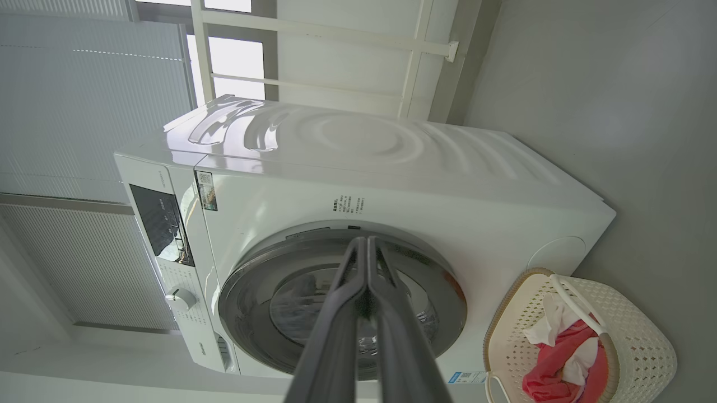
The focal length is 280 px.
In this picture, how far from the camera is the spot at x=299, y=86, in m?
1.166 m
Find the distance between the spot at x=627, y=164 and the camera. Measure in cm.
43.8 cm
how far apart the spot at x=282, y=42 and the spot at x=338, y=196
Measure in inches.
37.8 in
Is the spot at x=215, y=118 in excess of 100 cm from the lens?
no
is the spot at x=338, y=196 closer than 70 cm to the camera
yes
